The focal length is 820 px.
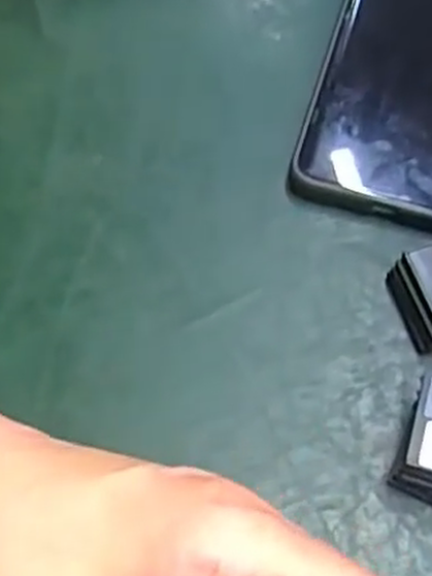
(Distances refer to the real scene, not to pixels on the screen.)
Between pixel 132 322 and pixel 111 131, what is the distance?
0.09 metres

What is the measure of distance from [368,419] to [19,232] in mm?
142

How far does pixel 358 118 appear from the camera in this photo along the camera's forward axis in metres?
0.31

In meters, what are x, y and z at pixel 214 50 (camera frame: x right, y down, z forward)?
(0.000, -0.100, 0.339)

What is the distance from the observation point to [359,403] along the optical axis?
0.901ft

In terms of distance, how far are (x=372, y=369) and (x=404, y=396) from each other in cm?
1.4

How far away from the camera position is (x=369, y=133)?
308 mm

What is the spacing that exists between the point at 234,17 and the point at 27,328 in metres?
0.16

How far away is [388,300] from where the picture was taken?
0.950 feet

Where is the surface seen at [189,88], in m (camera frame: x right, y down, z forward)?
(-0.011, -0.082, 0.333)

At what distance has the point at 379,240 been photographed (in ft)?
0.99

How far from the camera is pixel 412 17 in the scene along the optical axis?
1.080 ft

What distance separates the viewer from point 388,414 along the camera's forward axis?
0.27 meters

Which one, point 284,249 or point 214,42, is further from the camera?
point 214,42

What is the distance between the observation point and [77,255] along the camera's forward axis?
0.30m

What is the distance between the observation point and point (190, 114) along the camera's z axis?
32.6cm

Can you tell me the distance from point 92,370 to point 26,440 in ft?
0.17

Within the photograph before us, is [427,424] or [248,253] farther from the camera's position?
[248,253]

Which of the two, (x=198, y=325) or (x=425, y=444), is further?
(x=198, y=325)

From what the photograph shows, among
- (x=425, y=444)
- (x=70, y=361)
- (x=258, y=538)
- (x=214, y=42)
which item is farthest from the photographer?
(x=214, y=42)

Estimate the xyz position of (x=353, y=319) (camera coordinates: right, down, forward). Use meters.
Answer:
(0.048, 0.011, 0.287)

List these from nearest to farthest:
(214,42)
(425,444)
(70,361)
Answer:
(425,444)
(70,361)
(214,42)

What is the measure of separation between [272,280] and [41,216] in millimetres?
89
